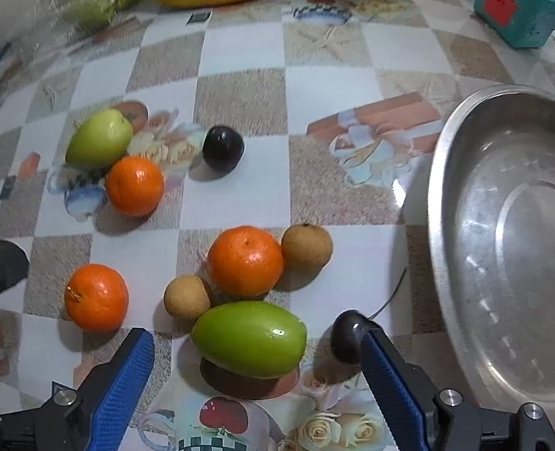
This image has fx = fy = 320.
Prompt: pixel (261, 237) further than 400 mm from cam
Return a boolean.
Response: false

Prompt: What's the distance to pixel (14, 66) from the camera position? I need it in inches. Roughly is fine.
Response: Maybe 12 in.

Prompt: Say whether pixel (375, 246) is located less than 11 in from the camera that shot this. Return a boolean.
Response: true

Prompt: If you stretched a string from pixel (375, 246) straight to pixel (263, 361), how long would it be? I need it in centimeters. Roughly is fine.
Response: Estimated: 9 cm.

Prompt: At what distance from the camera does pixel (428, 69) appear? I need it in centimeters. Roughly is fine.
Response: The depth is 21 cm.

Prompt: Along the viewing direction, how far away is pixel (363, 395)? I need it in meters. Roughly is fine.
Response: About 0.15 m.

